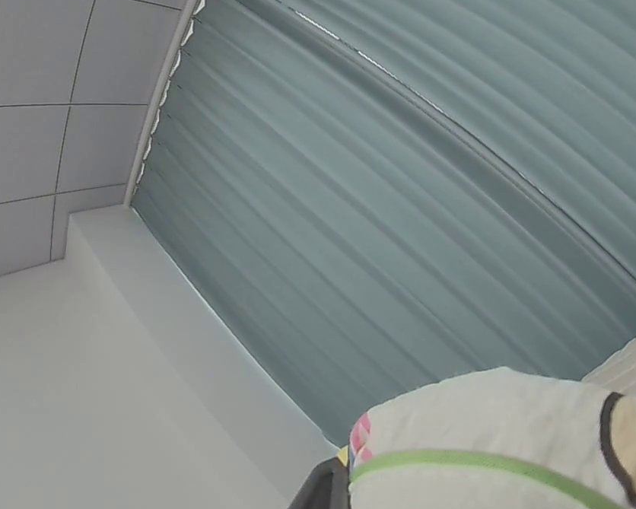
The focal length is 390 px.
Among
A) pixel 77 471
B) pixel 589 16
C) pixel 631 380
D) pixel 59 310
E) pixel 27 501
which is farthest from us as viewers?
pixel 59 310

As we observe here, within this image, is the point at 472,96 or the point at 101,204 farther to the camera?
the point at 101,204

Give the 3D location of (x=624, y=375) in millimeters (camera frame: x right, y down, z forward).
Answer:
(831, 332, 863)

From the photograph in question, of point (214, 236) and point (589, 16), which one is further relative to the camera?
point (214, 236)

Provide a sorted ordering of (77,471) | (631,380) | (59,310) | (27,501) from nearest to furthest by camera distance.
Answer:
(631,380) → (27,501) → (77,471) → (59,310)

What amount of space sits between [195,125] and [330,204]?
989 millimetres

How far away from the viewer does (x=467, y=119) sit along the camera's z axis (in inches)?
52.21

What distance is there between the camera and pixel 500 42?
46.90 inches

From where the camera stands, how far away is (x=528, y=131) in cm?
121.5

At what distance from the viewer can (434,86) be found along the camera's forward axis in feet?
4.481

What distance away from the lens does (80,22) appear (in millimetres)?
1560

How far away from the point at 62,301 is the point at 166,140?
1.246 m

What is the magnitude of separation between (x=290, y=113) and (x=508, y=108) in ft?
3.124

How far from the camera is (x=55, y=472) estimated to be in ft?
5.291

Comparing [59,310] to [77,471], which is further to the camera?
[59,310]

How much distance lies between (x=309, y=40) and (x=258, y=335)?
1.551m

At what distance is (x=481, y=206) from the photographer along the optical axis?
1370 millimetres

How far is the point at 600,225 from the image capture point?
3.746ft

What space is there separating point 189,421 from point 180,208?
1245mm

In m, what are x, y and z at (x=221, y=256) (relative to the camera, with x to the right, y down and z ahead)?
(-0.553, 0.013, 2.241)

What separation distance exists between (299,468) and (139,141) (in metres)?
2.166

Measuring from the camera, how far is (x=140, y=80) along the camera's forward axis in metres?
2.075

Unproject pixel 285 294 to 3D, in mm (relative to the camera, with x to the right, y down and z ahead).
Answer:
(-167, 203, 2025)
